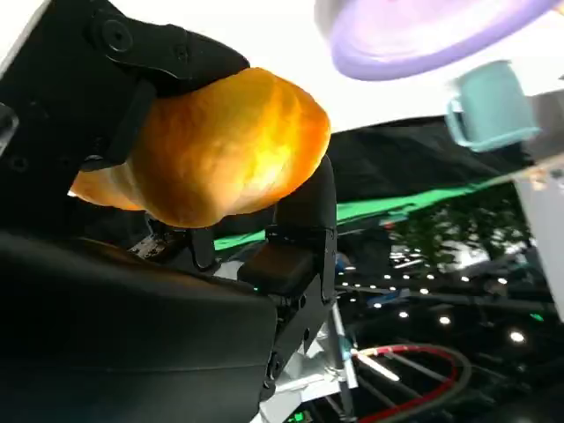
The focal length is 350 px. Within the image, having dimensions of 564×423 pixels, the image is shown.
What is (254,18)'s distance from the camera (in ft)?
0.749

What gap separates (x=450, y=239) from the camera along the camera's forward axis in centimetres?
398.2

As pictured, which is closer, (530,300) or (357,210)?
(357,210)

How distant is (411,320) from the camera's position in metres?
4.947

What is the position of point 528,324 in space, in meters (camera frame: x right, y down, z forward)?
(3.027, 1.357, 4.205)

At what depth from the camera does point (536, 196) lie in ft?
7.645

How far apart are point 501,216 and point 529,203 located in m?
1.606

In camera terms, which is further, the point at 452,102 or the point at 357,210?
the point at 357,210

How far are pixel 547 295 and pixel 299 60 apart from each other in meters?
5.037

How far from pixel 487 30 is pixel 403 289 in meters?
5.191

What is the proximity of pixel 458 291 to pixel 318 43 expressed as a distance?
513.2 cm

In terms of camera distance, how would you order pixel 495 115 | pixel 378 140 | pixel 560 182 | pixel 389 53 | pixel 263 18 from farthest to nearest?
pixel 560 182 > pixel 378 140 > pixel 495 115 > pixel 389 53 > pixel 263 18

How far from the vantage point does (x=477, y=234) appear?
392.3 cm

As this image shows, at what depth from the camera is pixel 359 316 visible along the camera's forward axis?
17.435 ft

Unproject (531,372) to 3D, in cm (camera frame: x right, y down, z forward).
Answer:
(261.0, 165.3, 357.5)

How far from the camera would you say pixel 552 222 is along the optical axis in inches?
89.16

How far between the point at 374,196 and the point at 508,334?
4.579m

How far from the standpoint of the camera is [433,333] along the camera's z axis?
4.750m

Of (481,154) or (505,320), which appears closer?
(481,154)

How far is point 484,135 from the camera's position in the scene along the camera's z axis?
0.444 metres

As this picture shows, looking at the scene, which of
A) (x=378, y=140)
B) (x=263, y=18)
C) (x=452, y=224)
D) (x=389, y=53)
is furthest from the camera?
(x=452, y=224)

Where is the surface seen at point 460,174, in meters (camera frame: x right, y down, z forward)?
(0.509, -0.114, 0.982)

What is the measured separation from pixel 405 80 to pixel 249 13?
0.820ft
